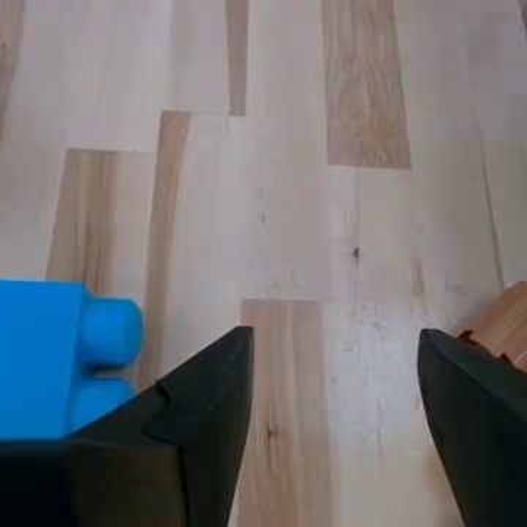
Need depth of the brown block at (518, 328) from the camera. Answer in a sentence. Seen from the camera, the brown block at (518, 328) lies at a depth of 20.4 cm.
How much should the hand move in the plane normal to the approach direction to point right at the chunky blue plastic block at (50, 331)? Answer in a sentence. The alignment correction needed for the chunky blue plastic block at (50, 331) in the gripper's frame is 10.0 cm left and 2.8 cm down.
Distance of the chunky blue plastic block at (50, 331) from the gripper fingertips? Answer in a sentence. The separation between the fingertips and the chunky blue plastic block at (50, 331) measures 12.0 cm.
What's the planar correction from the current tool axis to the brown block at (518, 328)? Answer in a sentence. In gripper coordinates, pointing the fingers straight at the brown block at (518, 328) calls for a shift of 8.7 cm right and 4.2 cm down.
